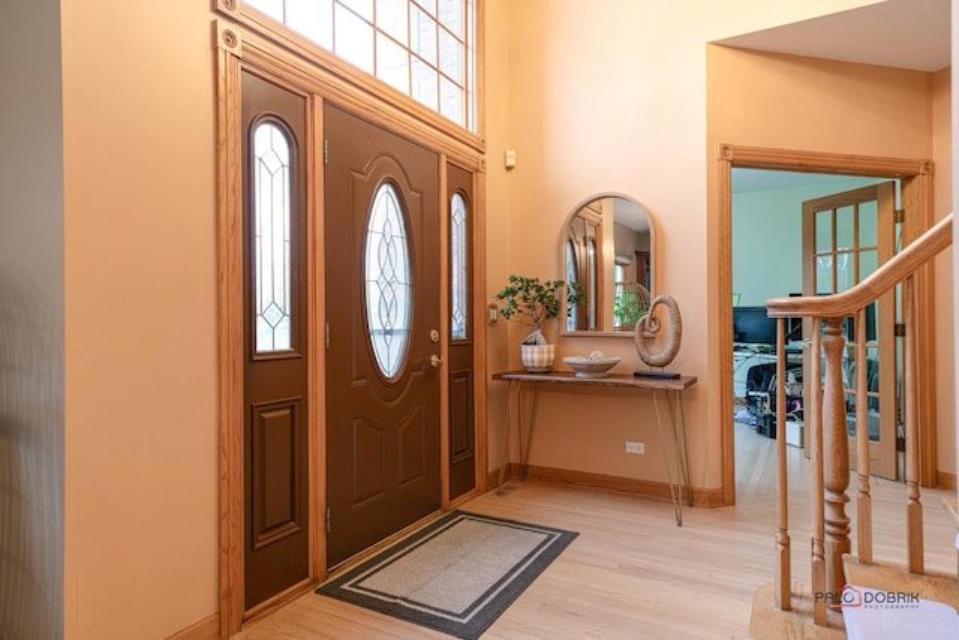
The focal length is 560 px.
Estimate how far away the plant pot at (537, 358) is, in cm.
372.7
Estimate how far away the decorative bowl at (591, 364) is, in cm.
353.1
